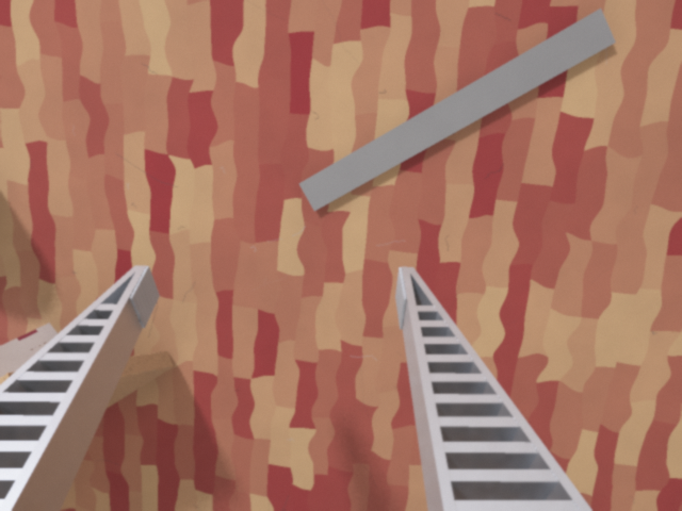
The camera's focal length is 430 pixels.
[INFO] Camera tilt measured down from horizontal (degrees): 75 degrees
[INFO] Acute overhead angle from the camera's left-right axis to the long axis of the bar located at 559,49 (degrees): 29 degrees
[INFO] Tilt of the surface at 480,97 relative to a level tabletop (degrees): 0 degrees
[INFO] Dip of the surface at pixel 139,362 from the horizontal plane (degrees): 90 degrees
